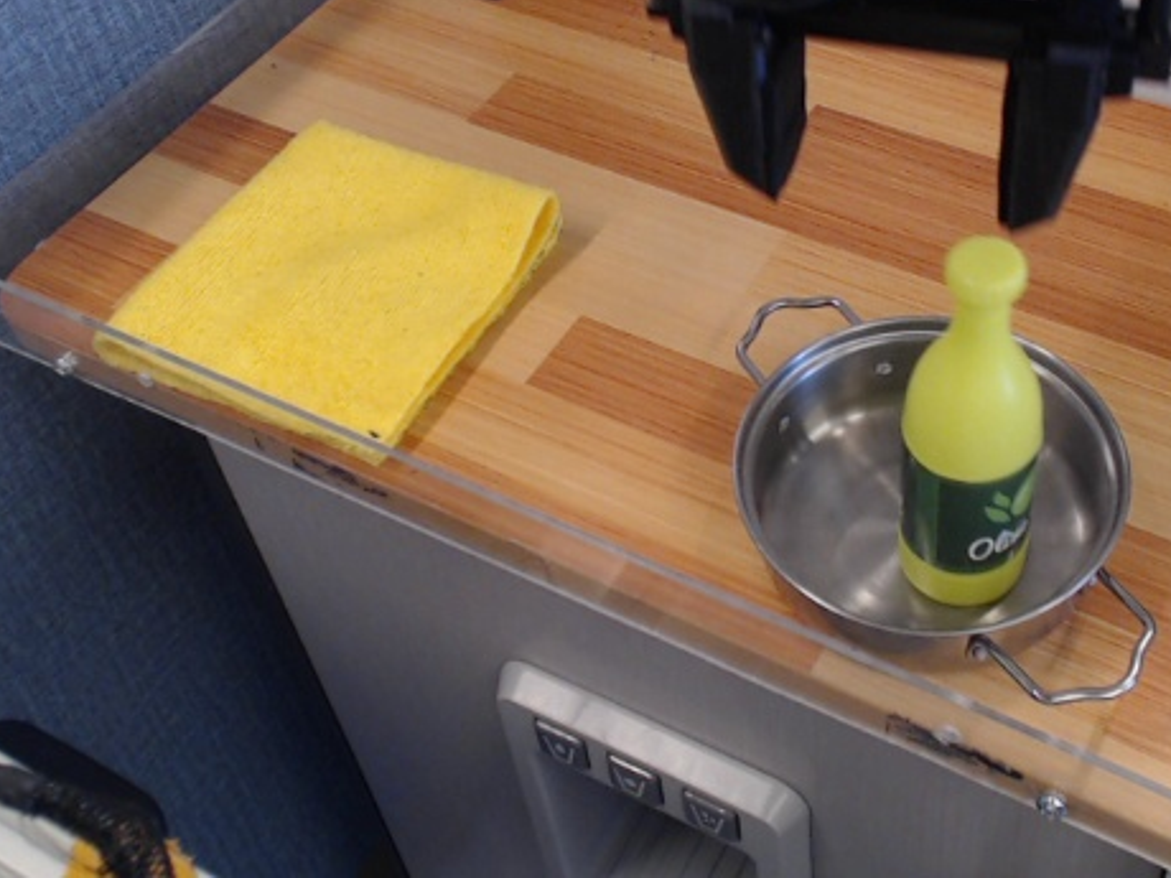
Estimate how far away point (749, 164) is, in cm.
31.8
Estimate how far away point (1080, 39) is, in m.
0.276
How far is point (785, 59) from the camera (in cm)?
31.6
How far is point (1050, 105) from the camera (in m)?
0.283
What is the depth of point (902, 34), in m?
0.292
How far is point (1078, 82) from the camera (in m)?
0.277
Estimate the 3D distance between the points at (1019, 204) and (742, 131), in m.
0.057
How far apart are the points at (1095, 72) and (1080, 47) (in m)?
0.005
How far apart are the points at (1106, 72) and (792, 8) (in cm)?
6.0
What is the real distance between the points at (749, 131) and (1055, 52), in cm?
6.6
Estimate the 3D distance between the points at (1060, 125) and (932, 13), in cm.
3.1
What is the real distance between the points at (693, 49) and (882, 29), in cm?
3.6
